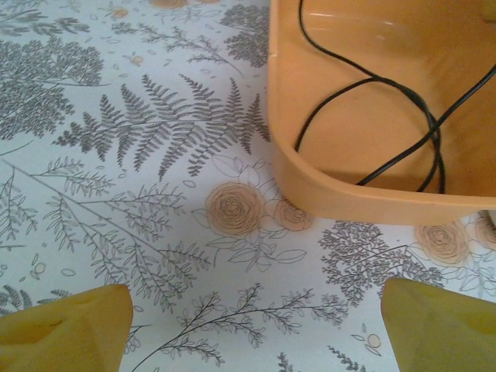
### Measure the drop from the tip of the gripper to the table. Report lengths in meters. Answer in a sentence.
To bring its tips level with the table, the hand must descend 0.091 m.

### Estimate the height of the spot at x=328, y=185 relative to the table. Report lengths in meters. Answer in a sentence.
Measured up from the table, the spot at x=328, y=185 is at 0.066 m.

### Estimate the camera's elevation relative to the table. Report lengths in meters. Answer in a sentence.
The lens's height over the table is 0.189 m.

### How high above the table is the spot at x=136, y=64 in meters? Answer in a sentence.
The spot at x=136, y=64 is 0.000 m above the table.

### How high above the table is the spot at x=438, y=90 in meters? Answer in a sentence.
Measured up from the table, the spot at x=438, y=90 is at 0.016 m.

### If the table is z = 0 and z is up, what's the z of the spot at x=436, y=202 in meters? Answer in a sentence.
The spot at x=436, y=202 is 0.067 m above the table.

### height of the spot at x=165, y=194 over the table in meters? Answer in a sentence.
Measured up from the table, the spot at x=165, y=194 is at 0.000 m.

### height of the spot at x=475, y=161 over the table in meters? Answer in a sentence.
The spot at x=475, y=161 is 0.025 m above the table.

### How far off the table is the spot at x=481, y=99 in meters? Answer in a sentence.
The spot at x=481, y=99 is 0.045 m above the table.

